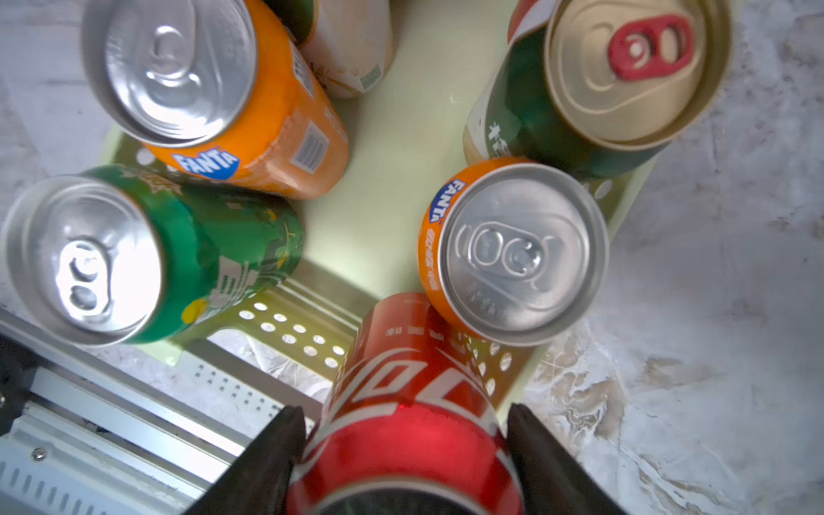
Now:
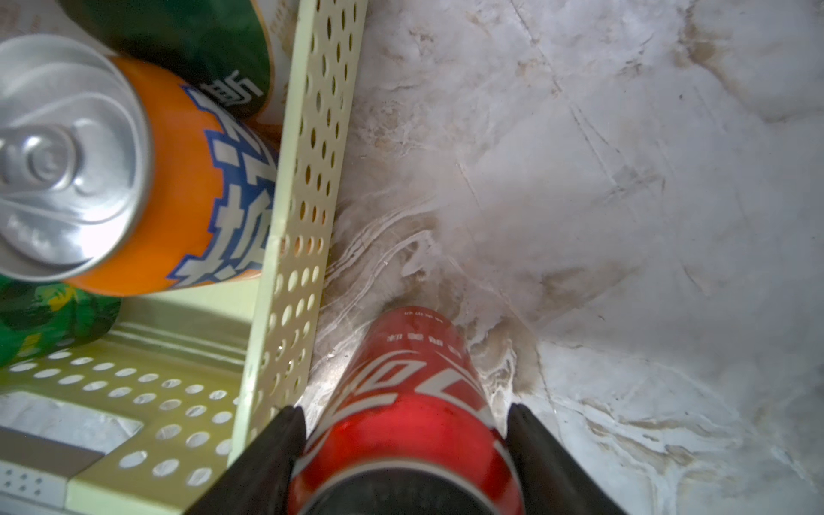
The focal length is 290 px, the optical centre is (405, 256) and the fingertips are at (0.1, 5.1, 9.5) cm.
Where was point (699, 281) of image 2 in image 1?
[758, 398]
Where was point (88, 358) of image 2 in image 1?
[264, 306]
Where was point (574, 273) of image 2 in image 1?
[672, 363]
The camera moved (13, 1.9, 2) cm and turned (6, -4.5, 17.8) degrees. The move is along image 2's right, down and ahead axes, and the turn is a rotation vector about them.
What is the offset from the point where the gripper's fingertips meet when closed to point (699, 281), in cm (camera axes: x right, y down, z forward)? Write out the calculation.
Match in image 1: (758, 398)
Lens distortion: small
Corrected for the turn = (758, 398) rotated by (-6, 4.5, -17.8) degrees = (875, 316)
Shift in x = 875 - 699 = 176 px
Pixels from centre = 875 - 405 = 470 px
Depth = (focal length * move right - pixels from centre * move ahead) / shift = (290 * 13 - 470 * 2) / 176 = (3770 - 940) / 176 = 2830 / 176 = 16.1 cm
Right of the camera = (x - centre x) * depth / focal length = (699 - 405) * 16.1 / 290 = 16.3 cm
Down from the camera = (y - centre y) * depth / focal length = (281 - 256) * 16.1 / 290 = 1.4 cm
From the fingertips = (right, down, depth) - fingertips = (16.3, 1.4, 16.1) - (0.1, 5.1, 9.5) = (16.2, -3.7, 6.6) cm
Between the fingers? no
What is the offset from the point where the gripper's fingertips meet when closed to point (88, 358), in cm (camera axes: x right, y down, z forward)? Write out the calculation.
Match in image 1: (264, 306)
Lens distortion: small
Corrected for the turn = (264, 306) rotated by (-6, 4.5, -17.8) degrees = (313, 373)
Shift in x = 313 - 88 = 225 px
Pixels from centre = 313 - 405 = -92 px
Depth = (focal length * move right - pixels from centre * move ahead) / shift = (290 * 13 - (-92) * 2) / 225 = (3770 - (-184)) / 225 = 3954 / 225 = 17.6 cm
Right of the camera: about -19.4 cm
Down from the camera: about 5.8 cm
From the fingertips = (right, down, depth) - fingertips = (-19.4, 5.8, 17.6) - (0.1, 5.1, 9.5) = (-19.5, 0.7, 8.1) cm
Between the fingers? no
